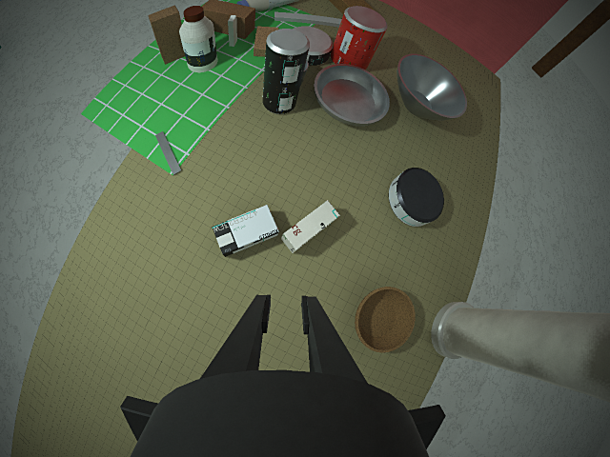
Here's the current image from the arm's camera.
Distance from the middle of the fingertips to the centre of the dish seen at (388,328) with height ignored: 153 mm
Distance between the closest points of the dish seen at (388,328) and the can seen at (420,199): 99 mm
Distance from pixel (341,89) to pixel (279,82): 147 mm
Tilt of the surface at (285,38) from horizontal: 0 degrees
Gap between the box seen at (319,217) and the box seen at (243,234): 6 mm
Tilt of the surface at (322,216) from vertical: 90 degrees
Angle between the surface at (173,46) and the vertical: 0 degrees
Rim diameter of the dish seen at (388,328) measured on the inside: 81 mm
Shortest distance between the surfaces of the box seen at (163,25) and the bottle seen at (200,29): 9 mm
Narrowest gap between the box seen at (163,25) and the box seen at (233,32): 76 mm
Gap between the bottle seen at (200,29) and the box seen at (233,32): 34 mm
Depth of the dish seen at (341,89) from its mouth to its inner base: 23 mm
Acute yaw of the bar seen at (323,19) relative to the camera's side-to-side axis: 2 degrees
